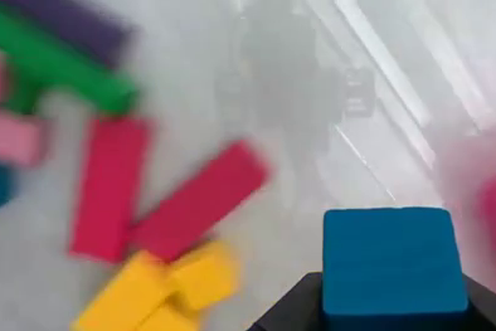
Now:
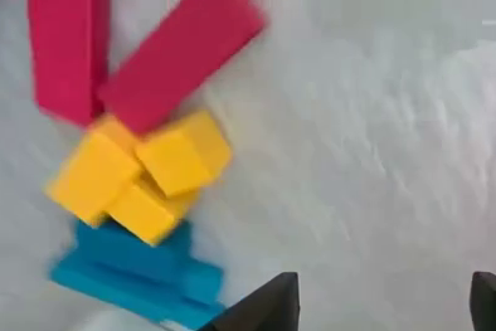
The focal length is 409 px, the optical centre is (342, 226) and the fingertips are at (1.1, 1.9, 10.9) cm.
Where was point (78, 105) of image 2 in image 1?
[110, 246]
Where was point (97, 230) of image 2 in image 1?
out of view
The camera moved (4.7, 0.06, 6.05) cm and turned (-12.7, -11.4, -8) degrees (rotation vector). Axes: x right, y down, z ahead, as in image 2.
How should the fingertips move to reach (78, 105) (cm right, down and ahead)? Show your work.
Match in image 1: (110, 246)
Lens distortion: small
Corrected for the turn = (110, 246) rotated by (12.7, 11.4, 8) degrees = (210, 132)
Parallax in x = 210 − 78 = 132 px
Pixels from centre = 210 − 342 = -132 px
Depth = (focal length × move right − pixels from centre × move ahead) ÷ parallax = (409 × 4.7 − (-132) × 6.05) ÷ 132 = (1922.3 − (-798.6)) ÷ 132 = 2720.9 ÷ 132 = 20.6 cm
Right of the camera ≈ -13.5 cm
Down from the camera ≈ -6.2 cm
From the fingertips = (right, down, depth) − fingertips = (-13.5, -6.2, 20.6) − (1.1, 1.9, 10.9) = (-14.6, -8.1, 9.7) cm
Would the fingertips close on that exact spot? no
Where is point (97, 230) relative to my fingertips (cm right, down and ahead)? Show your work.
Match in image 1: out of view, so can't triangulate
Depth by eye ≈ 23.6 cm
Right of the camera ≈ -14.3 cm
Down from the camera ≈ 0.3 cm
From the fingertips = (right, down, depth) − fingertips = (-14.3, 0.3, 23.6) − (1.1, 1.9, 10.9) = (-15.4, -1.6, 12.7) cm
Would the fingertips close on that exact spot? no
